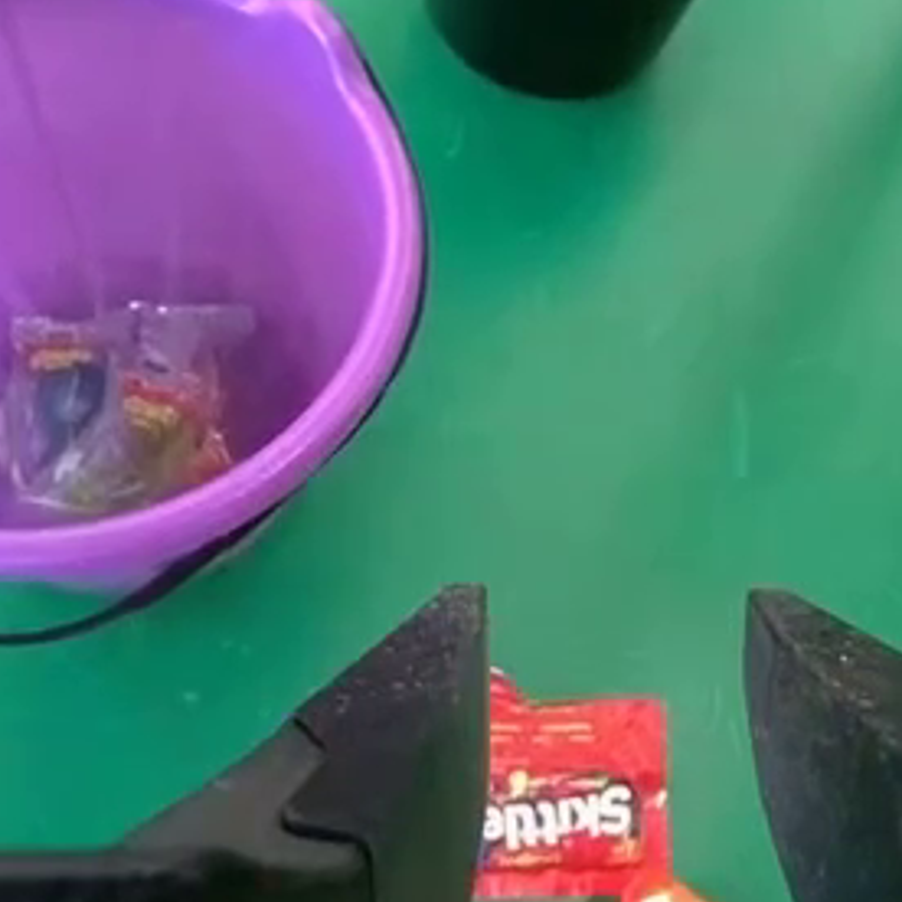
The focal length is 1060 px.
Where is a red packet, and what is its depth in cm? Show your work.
Pixel: (576, 753)
Opposite edges: (569, 898), (585, 705)
Size in the image = √((585 − 569)² + (898 − 705)²) = 194 px
Actual size ≈ 5.8 cm
Distance = focal length × actual size ÷ size in the image = 1060 × 5.8 ÷ 194 = 31.7 cm
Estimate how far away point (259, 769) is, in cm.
6.7
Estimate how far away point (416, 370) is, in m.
0.388
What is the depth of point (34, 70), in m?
0.288
